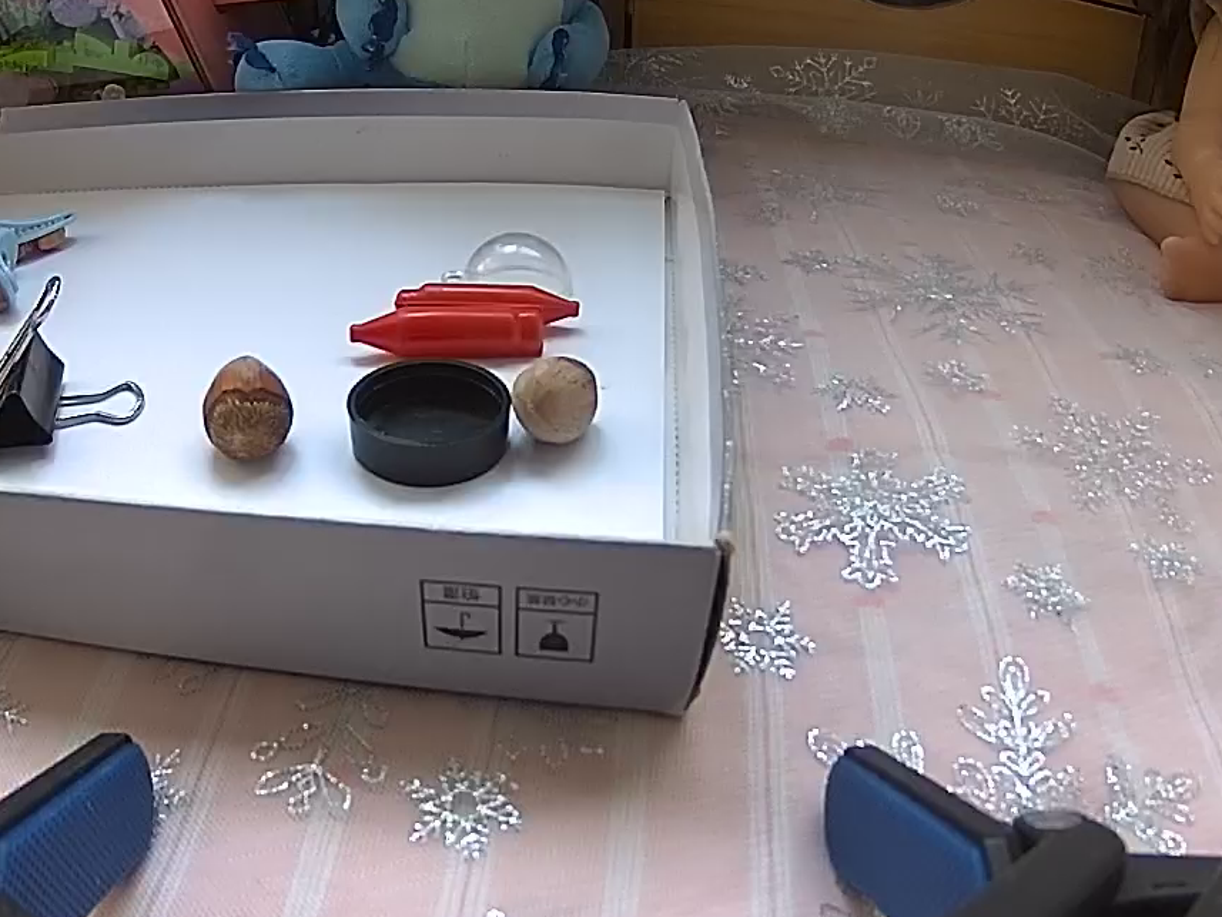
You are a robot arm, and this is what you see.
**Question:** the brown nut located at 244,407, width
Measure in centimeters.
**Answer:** 1.9 cm, roughly.

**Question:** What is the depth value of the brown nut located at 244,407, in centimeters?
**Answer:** Close to 21.0 cm.

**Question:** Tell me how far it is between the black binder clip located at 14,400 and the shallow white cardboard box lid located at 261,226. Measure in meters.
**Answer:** Straight line: 0.128 m.

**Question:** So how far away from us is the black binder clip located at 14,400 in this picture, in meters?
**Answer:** The black binder clip located at 14,400 sits about 0.213 m away.

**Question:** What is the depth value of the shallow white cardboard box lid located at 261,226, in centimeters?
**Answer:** Estimated at 31.9 cm.

